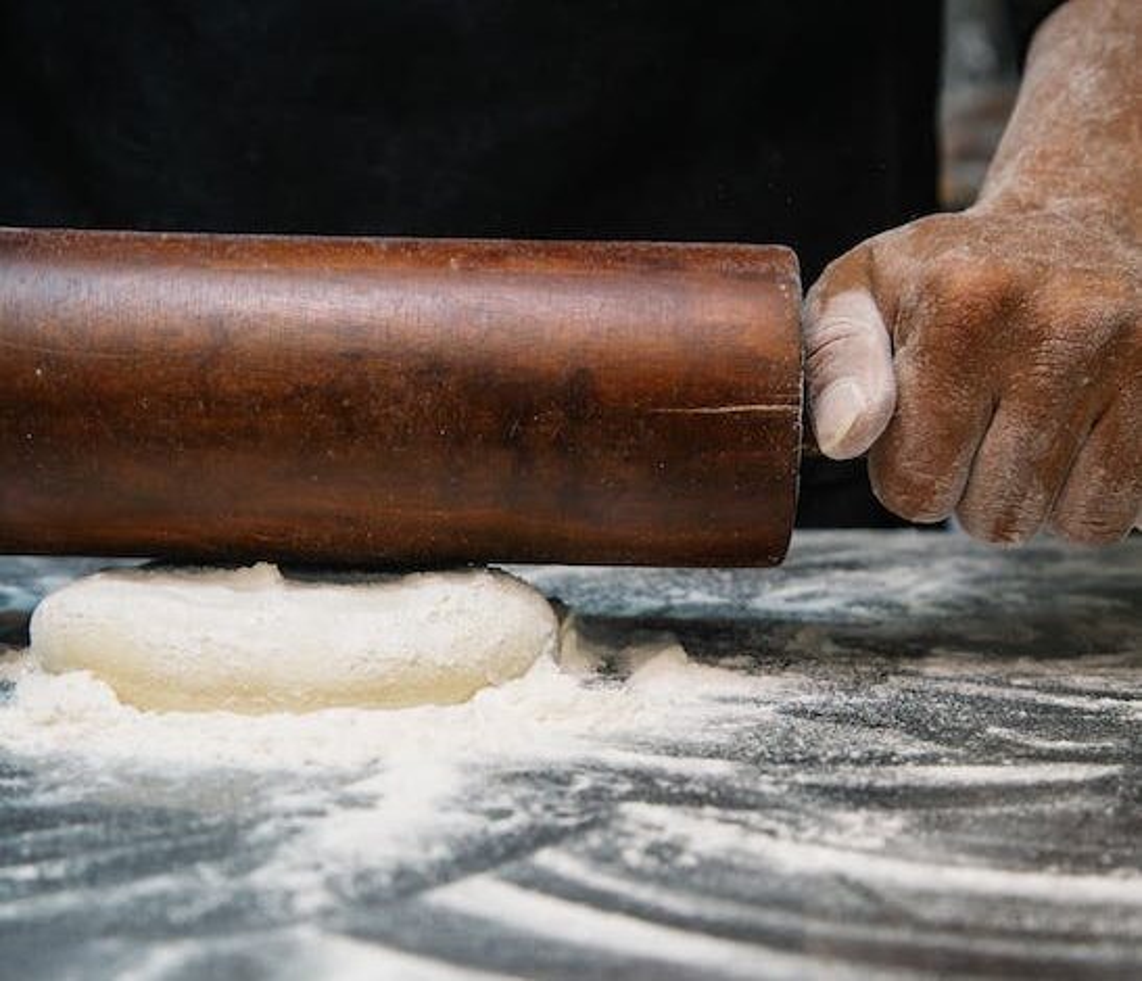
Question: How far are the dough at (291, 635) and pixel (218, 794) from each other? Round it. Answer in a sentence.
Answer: The 3D distance between the dough at (291, 635) and pixel (218, 794) comes to 6 centimetres.

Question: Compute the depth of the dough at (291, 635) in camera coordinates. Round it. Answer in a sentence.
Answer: From the lens, the dough at (291, 635) is about 56 centimetres away.

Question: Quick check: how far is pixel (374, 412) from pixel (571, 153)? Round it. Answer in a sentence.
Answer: Pixel (374, 412) and pixel (571, 153) are 24 centimetres apart.

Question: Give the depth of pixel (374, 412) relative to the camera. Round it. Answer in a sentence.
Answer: The camera's distance to pixel (374, 412) comes out to 57 centimetres.

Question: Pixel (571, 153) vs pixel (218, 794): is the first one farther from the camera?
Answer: yes

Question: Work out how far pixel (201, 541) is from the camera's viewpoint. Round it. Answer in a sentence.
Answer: In this image, the depth of pixel (201, 541) is roughly 59 centimetres.

